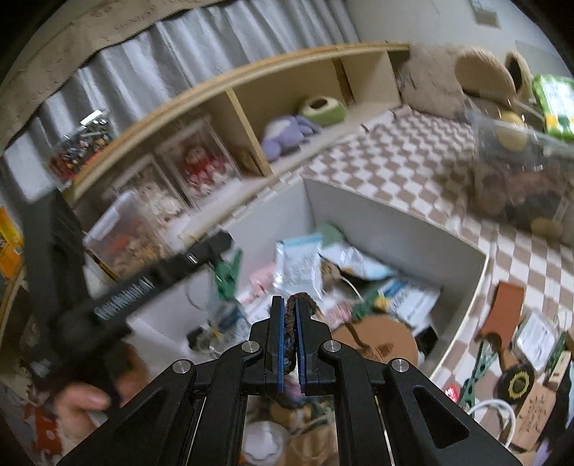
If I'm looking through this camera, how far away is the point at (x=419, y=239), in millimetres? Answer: 216 millimetres.
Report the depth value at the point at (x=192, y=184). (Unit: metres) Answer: 0.539 metres.
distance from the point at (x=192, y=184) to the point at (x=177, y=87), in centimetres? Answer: 38.8 centimetres.
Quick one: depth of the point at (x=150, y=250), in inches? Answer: 13.9 inches.
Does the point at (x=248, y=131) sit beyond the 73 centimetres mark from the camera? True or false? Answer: False.
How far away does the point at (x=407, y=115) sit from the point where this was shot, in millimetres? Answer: 633 millimetres.
